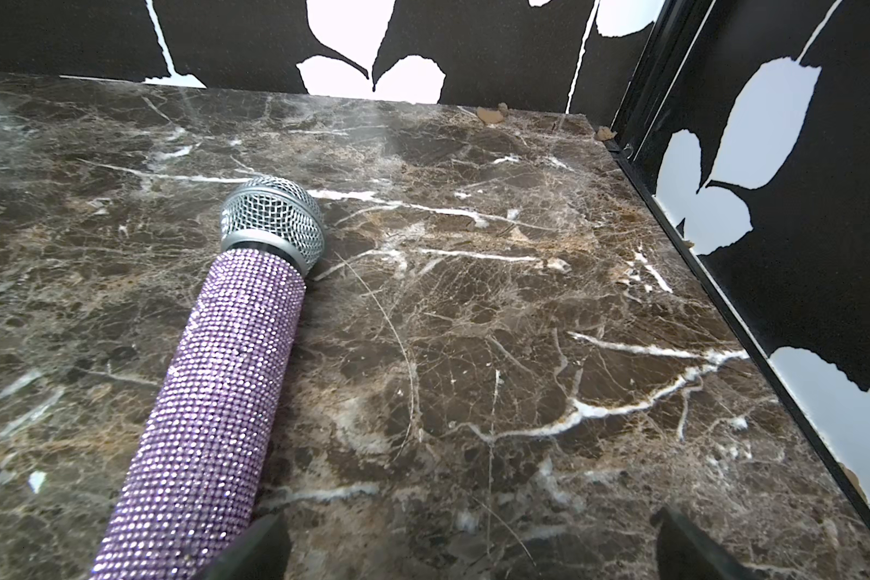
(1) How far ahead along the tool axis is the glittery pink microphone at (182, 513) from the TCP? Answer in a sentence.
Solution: The forward offset of the glittery pink microphone at (182, 513) from the gripper's fingertips along the gripper's axis is 1.2 centimeters.
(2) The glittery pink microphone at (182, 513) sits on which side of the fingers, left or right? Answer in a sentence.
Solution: Relative to the end effector, the glittery pink microphone at (182, 513) falls on the left.
